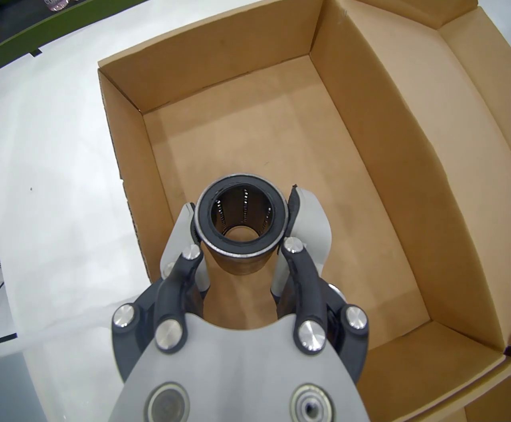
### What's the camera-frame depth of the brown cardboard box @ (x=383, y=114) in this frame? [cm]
14.9 cm

